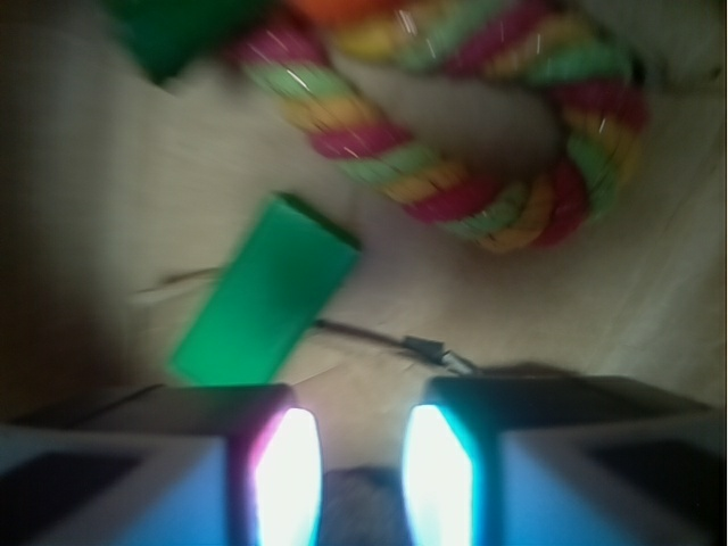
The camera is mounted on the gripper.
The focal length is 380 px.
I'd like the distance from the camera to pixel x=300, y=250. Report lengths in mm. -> 105 mm
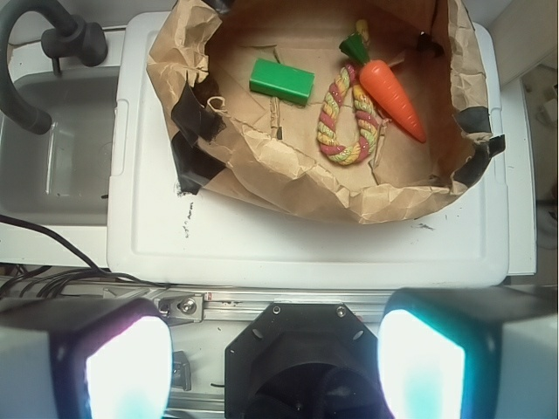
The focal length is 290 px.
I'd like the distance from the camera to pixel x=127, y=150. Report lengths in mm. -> 300 mm
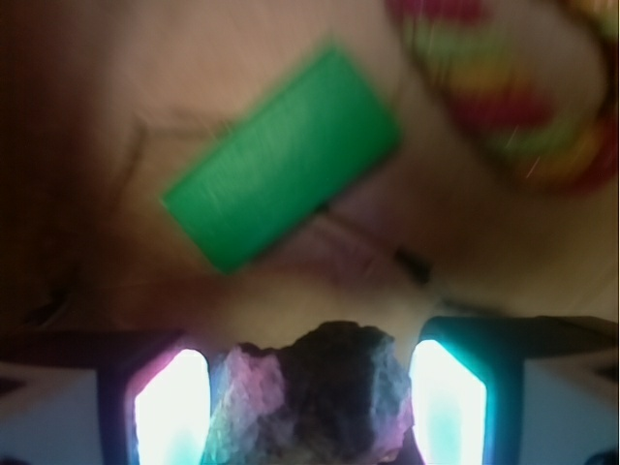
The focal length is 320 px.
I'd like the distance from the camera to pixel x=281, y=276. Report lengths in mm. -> 111 mm
